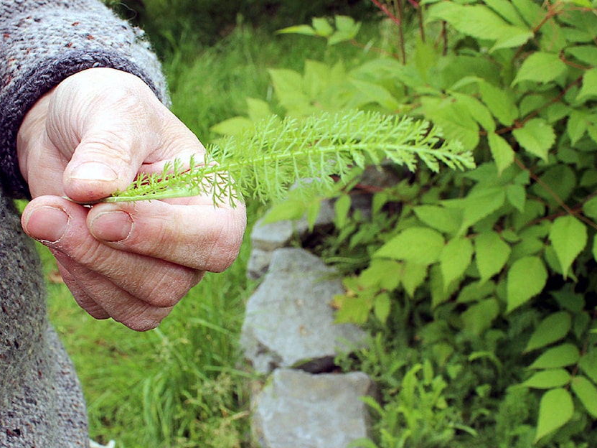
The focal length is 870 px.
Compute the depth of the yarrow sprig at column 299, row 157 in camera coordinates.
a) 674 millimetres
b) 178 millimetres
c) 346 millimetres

c)

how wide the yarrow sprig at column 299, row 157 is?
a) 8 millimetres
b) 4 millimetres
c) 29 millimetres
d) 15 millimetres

c)

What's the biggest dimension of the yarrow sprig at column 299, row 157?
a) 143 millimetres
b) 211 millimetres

a)

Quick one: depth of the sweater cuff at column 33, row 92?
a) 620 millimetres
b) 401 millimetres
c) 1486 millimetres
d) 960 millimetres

b)

